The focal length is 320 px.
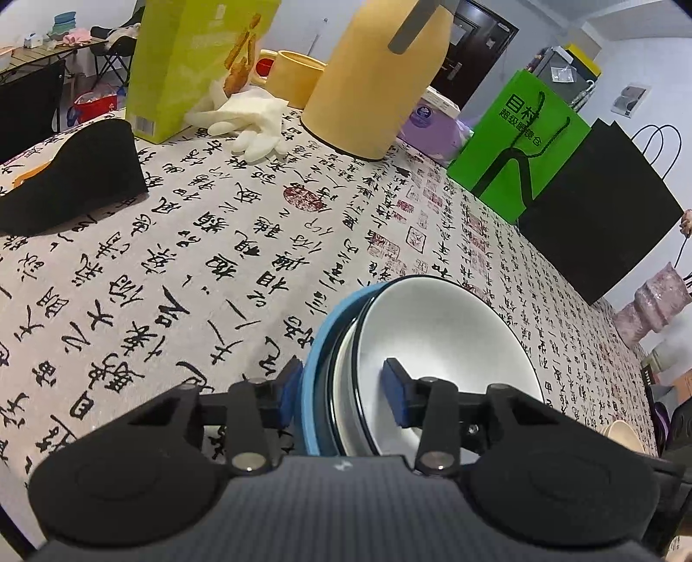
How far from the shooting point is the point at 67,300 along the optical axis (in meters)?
0.145

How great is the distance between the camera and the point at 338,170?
392 millimetres

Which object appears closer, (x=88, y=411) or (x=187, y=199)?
(x=88, y=411)

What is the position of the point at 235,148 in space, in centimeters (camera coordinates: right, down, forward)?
(-11.8, -14.9, 31.1)

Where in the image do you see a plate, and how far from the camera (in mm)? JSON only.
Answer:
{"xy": [447, 331], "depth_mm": 178}

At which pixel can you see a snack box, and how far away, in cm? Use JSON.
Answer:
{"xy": [190, 65], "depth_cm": 23.2}

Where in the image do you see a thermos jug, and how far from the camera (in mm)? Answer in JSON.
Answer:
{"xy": [380, 74], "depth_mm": 347}

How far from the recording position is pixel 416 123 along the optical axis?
0.577 m

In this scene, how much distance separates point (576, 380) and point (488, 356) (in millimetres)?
334

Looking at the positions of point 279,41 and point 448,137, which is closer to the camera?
point 448,137

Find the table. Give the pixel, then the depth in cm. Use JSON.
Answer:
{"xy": [216, 260], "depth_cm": 22.1}

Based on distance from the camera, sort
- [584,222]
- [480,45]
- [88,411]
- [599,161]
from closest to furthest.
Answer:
[88,411] < [599,161] < [584,222] < [480,45]

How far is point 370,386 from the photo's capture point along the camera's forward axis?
0.152 meters

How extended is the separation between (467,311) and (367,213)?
20.8cm

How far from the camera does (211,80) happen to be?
0.290 m

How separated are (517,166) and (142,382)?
66.7 cm

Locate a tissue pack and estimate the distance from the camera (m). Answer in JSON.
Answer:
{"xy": [432, 121], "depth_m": 0.566}

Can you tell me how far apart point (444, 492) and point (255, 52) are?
494 millimetres

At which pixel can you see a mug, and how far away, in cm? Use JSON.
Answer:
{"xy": [298, 78], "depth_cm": 43.9}

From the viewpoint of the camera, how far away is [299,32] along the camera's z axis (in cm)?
217.1

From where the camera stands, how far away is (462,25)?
3.301m

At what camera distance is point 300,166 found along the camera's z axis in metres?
0.355

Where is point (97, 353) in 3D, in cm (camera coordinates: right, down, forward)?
(-13.8, 3.7, 14.0)
